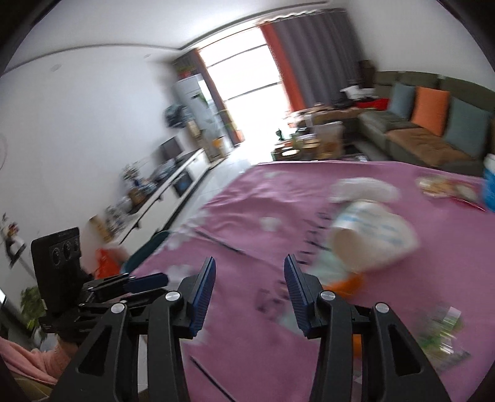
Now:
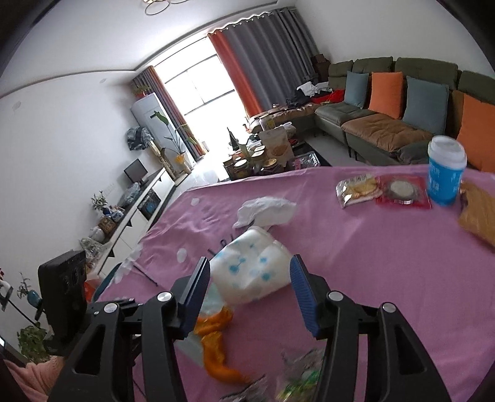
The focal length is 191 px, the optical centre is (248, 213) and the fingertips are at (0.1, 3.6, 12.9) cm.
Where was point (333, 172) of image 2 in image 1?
[410, 168]
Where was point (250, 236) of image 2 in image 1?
[371, 207]
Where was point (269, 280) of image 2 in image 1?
[401, 248]
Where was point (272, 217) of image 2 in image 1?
[377, 195]
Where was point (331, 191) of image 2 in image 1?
[413, 184]
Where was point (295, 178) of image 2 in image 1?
[379, 167]
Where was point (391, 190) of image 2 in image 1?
[460, 192]
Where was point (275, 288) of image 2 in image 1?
[402, 255]
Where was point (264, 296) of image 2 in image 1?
[392, 262]
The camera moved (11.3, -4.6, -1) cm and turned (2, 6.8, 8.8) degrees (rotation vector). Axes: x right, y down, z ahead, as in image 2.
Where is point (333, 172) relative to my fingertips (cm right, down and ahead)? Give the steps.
In image 1: (410, 168)
Lens distortion: too large to triangulate
Depth ≈ 28.6 cm
Right of the camera ≈ 14.0 cm
Down from the camera ≈ -6.9 cm
From the fingertips = (right, down, depth) - fingertips = (14.0, -6.9, 28.6) - (0.1, 3.6, 12.9) = (13.9, -10.5, 15.7) cm
Between the fingers? no
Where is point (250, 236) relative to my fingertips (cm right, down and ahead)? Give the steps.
In image 1: (371, 207)
Lens distortion: too large to triangulate
Depth ≈ 21.5 cm
Right of the camera = (x - centre x) · depth / focal length = (250 - 248) · 21.5 / 191 = 0.2 cm
Down from the camera = (y - centre y) · depth / focal length = (236 - 213) · 21.5 / 191 = 2.6 cm
From the fingertips = (right, down, depth) - fingertips = (0.2, 2.6, 21.5) - (0.1, 3.6, 12.9) = (0.1, -1.0, 8.6) cm
Between the fingers? no
